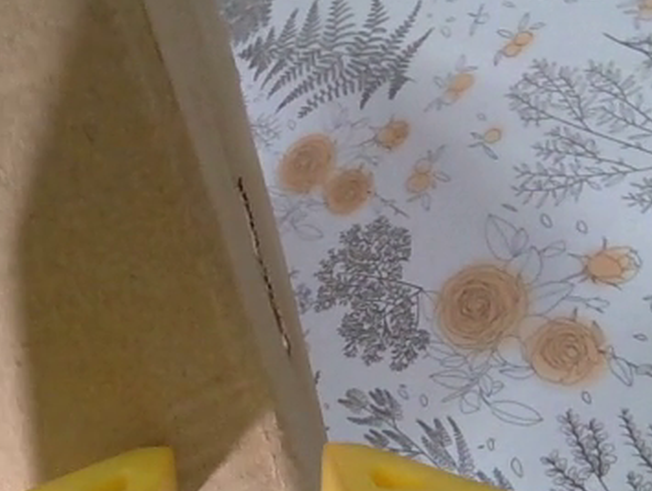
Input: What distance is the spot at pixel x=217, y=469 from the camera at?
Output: about 9.2 centimeters
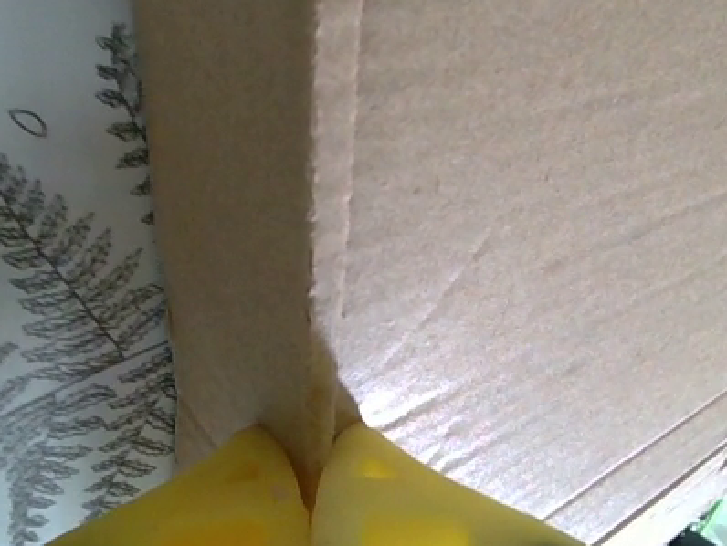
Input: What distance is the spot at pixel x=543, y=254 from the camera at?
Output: about 11.4 centimeters
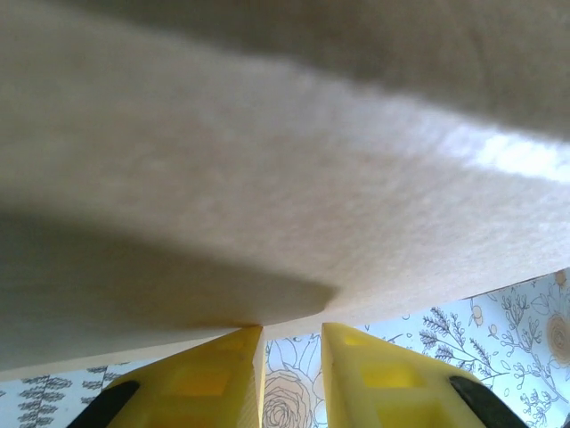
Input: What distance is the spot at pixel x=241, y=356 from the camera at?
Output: about 7.3 centimeters
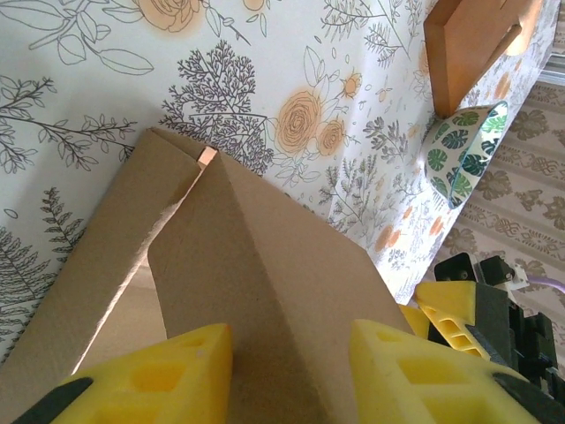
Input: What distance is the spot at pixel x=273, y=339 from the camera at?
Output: about 9.2 centimeters
